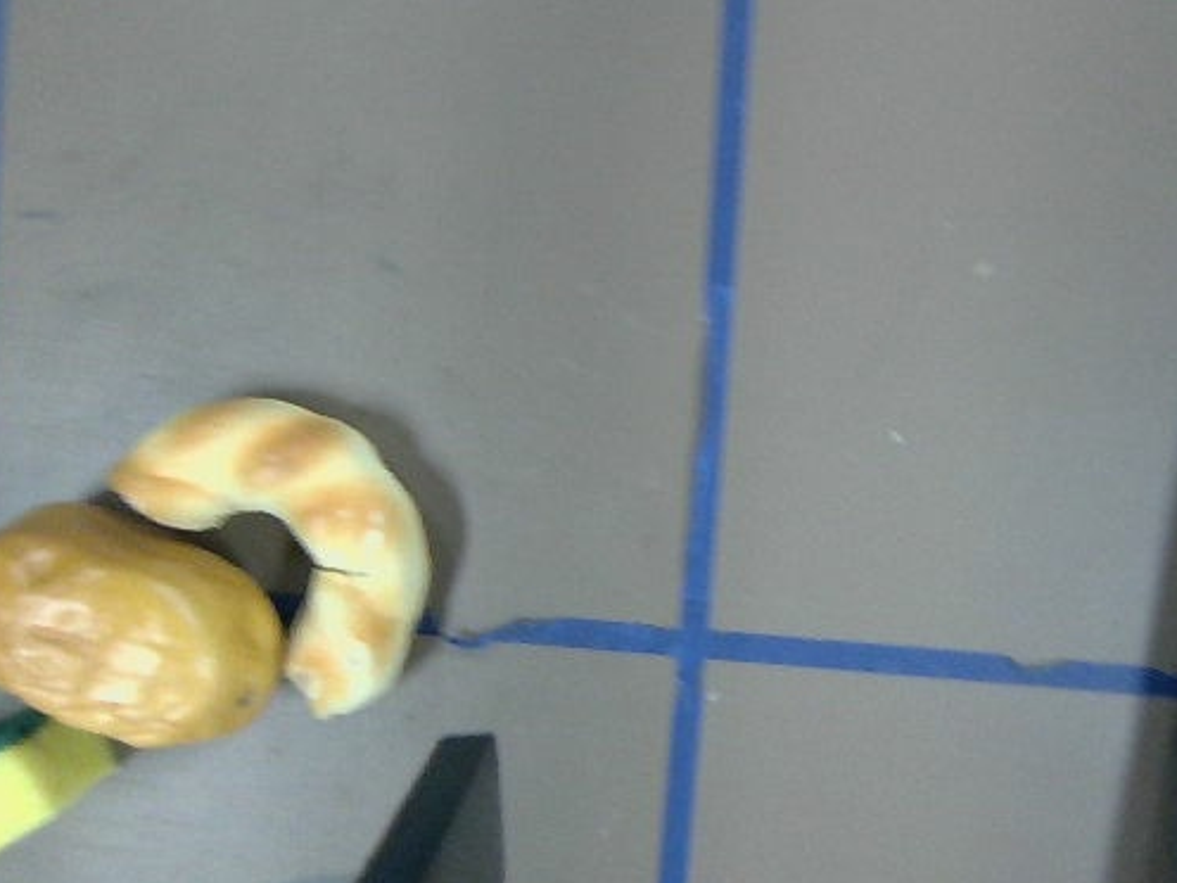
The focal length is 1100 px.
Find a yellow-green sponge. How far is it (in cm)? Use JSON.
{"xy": [46, 763], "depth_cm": 32.3}
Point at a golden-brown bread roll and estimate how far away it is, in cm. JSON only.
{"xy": [240, 454], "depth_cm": 33.5}
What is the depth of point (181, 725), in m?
0.305
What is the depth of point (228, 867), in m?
0.361
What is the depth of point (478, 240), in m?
0.355
